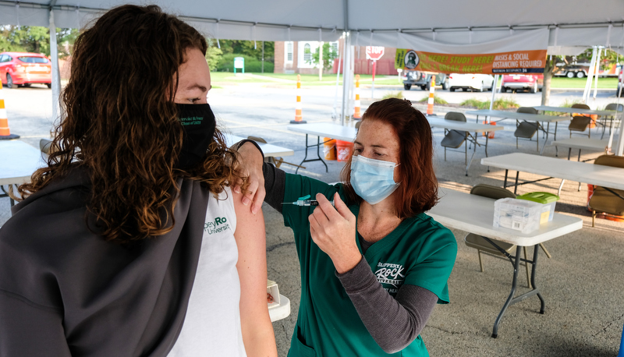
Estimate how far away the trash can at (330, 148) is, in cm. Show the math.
Endpoints: (329, 137), (329, 160)
True size ≈ 39.4 cm
Apparent size = 160 - 137 = 23 px
Focal length ≈ 470 px
Depth = focal length · true size / apparent size = 470 · 39.4 / 23 = 805.1 cm
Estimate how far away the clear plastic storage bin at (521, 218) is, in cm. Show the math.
Endpoints: (493, 210), (540, 219)
True size ≈ 30.1 cm
Apparent size = √((540 - 493)² + (219 - 210)²) = 48 px
Depth = focal length · true size / apparent size = 470 · 30.1 / 48 = 294.7 cm
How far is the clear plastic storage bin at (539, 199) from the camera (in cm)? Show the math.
Endpoints: (516, 197), (559, 197)
True size ≈ 28.6 cm
Apparent size = 559 - 516 = 43 px
Depth = focal length · true size / apparent size = 470 · 28.6 / 43 = 312.6 cm
